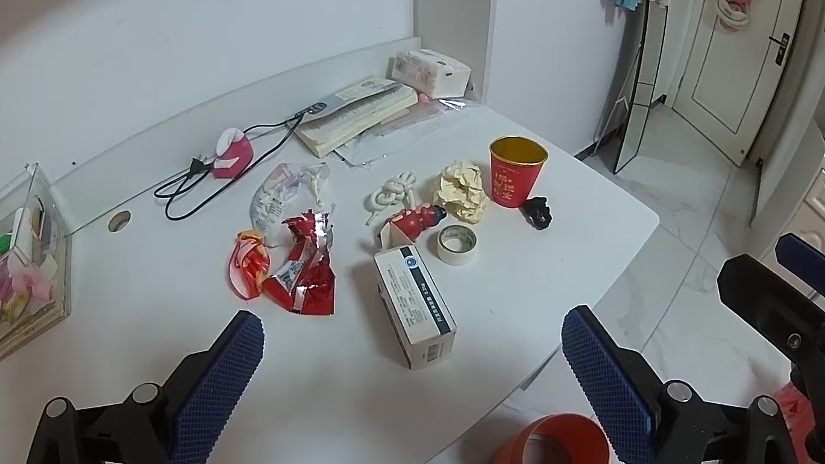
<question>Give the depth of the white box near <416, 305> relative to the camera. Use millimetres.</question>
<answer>Roughly 314 mm.</answer>
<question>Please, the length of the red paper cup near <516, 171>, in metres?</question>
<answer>That's around 0.097 m.</answer>
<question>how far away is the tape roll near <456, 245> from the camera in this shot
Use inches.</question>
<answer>Around 17.4 in.</answer>
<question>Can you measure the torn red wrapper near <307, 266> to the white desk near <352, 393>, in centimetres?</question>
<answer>The distance is about 13.8 cm.</answer>
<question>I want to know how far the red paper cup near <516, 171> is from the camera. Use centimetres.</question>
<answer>Depth: 44.0 cm.</answer>
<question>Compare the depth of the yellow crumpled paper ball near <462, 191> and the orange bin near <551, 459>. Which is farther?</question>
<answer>The orange bin sits farther back.</answer>
